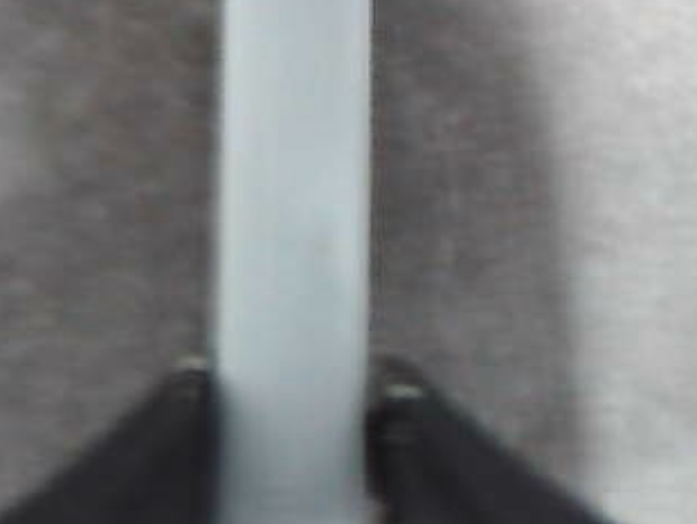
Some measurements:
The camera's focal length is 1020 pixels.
Q1. Camera distance of the surface at [664, 172]? Use centimetres. Return JSON.
A1. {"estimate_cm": 15.4}

Q2. Estimate how far from the lens the surface at [100, 270] is. Use centimetres. Return JSON.
A2. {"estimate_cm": 13.4}

Q3. Has the surface at [167, 262] got more than 8.9 cm of space between it and the camera? Return JSON.
A3. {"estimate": true}

Q4. How far off is the surface at [594, 181] from whoever took this picture? Use centimetres. Return JSON.
A4. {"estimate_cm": 15.1}

Q5. what is distance of the surface at [192, 356] to the camera
Use centimetres. Return JSON.
A5. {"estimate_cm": 13.6}

